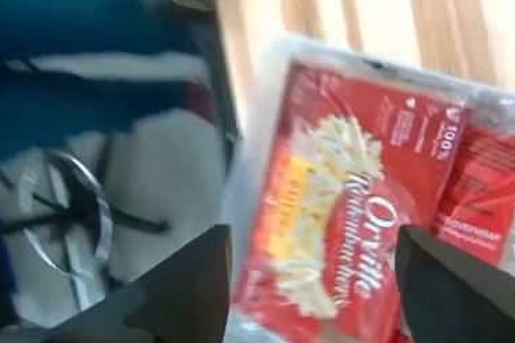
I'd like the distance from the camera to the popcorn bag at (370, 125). 0.228 m
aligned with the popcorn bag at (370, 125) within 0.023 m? no
